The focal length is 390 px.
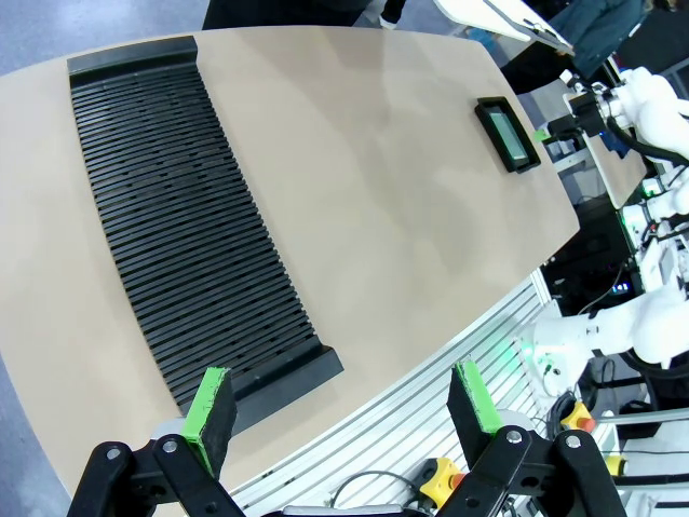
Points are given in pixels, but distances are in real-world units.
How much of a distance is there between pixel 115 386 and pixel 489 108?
0.891 metres

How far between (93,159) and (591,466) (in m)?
0.477

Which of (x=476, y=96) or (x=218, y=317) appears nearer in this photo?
(x=218, y=317)

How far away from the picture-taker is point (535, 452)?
0.293 feet

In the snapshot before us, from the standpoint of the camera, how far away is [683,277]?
2079 mm

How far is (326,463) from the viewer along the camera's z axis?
22.76 inches

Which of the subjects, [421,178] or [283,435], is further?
[421,178]

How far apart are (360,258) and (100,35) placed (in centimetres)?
153.1

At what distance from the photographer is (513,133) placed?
84.8 centimetres

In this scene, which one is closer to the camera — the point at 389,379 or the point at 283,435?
the point at 283,435

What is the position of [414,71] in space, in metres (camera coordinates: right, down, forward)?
(0.141, -0.380, 0.727)

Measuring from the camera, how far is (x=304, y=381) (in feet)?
1.301

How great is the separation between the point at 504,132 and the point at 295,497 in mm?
856

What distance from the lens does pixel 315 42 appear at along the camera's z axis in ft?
2.005

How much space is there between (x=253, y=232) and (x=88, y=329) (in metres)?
0.214

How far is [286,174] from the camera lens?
20.09 inches

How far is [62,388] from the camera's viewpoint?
1.000 ft

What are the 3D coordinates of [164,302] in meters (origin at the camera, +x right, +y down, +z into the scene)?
(-0.184, 0.045, 0.370)

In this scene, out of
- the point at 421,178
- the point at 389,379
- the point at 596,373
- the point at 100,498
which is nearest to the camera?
the point at 100,498

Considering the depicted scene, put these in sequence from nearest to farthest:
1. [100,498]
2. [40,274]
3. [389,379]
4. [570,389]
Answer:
1. [100,498]
2. [40,274]
3. [389,379]
4. [570,389]

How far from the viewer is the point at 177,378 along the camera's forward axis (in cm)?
35.5

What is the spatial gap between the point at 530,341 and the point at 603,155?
1.288 metres

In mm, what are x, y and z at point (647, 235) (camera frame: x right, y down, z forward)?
(1531, -122, 1561)
